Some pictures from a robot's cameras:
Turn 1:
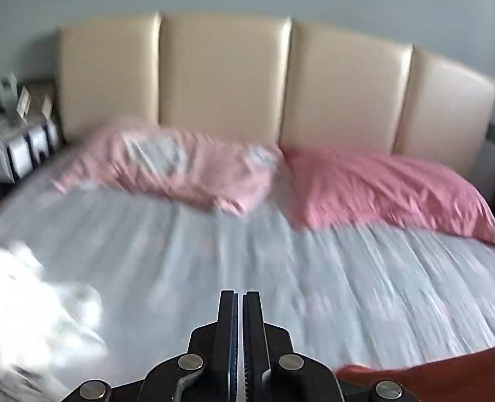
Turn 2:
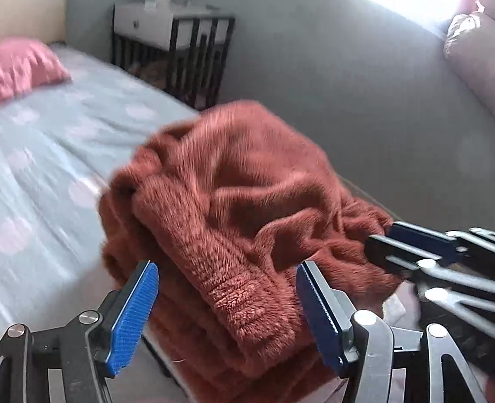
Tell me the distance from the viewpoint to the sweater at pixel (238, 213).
7 inches from the camera.
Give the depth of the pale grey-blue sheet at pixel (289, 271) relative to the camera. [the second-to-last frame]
Around 26 inches.
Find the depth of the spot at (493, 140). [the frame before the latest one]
Approximately 47 inches.
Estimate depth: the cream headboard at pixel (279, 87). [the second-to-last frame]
About 42 inches.
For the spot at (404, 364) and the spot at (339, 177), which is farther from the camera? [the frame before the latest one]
The spot at (339, 177) is the more distant one.
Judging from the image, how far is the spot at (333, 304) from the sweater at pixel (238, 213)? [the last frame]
Just about 4 inches.
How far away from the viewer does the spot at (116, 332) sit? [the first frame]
It's 19 inches away.
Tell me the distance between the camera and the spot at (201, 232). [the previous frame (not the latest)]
Roughly 30 inches from the viewpoint.
